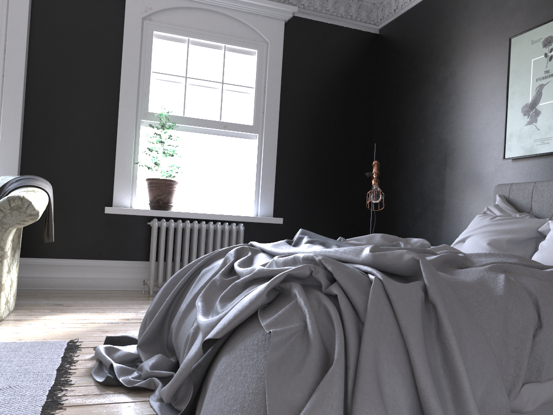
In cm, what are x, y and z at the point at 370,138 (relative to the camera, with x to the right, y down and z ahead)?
(125, -105, 639)

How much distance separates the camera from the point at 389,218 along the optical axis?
233 inches

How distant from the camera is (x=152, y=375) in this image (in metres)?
2.35

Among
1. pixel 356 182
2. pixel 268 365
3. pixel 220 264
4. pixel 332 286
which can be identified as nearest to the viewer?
pixel 268 365

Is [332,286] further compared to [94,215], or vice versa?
[94,215]

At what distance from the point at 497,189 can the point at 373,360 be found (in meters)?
3.13

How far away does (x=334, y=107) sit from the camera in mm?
6211

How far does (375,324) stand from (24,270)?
4549 mm

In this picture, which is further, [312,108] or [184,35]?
[312,108]

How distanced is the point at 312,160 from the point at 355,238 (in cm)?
291

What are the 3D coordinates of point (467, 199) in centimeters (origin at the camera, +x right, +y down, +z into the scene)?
(186, -17, 465)

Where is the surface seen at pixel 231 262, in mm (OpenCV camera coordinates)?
(-230, 230, 2437)

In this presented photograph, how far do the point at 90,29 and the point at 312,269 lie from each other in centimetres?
465

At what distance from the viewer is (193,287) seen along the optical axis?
272 cm

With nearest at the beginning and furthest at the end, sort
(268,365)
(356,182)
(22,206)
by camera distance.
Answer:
(268,365) < (22,206) < (356,182)

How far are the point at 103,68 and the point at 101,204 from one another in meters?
1.49

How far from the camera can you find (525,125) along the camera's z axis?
3989 mm

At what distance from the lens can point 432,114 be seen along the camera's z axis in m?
5.24

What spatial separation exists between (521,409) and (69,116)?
16.3 feet

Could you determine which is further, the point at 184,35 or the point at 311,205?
the point at 311,205

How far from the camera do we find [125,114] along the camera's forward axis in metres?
5.22

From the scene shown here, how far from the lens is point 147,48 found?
17.4 ft

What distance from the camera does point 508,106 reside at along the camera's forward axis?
4.18m
